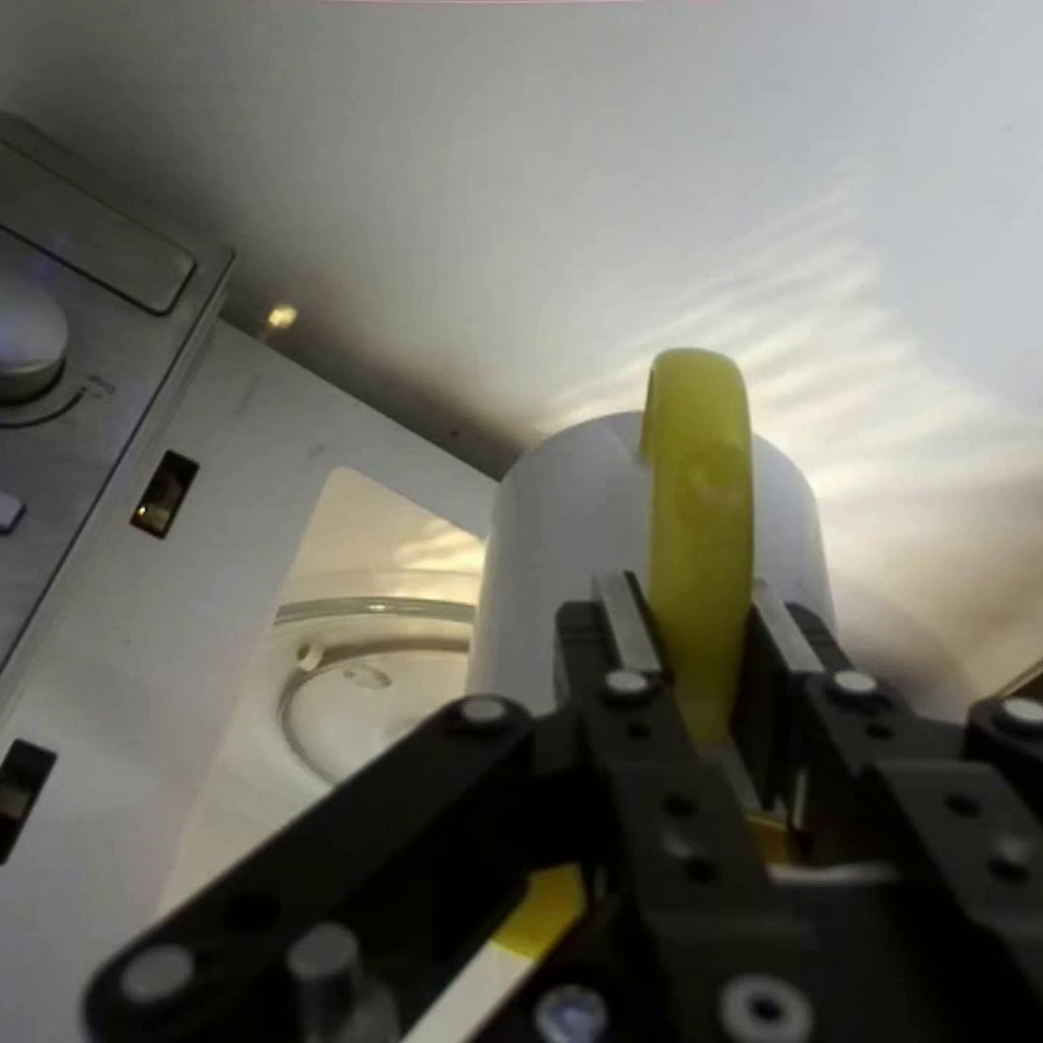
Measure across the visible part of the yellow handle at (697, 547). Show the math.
Physical span ≈ 1.6 cm
Edges: (650, 549), (751, 545)
Span in pixels = √((751 − 650)² + (549 − 545)²) = 101 px
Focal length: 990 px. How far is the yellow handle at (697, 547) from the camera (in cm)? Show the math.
Distance from the camera = focal length × physical span ÷ span in pixels = 990 × 1.6 ÷ 101 = 15.7 cm
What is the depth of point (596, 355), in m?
0.315
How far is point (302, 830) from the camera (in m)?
0.100
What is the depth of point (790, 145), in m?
0.252
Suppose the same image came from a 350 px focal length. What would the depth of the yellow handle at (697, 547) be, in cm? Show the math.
Distance from the camera = focal length × physical span ÷ span in pixels = 350 × 1.6 ÷ 101 = 5.5 cm
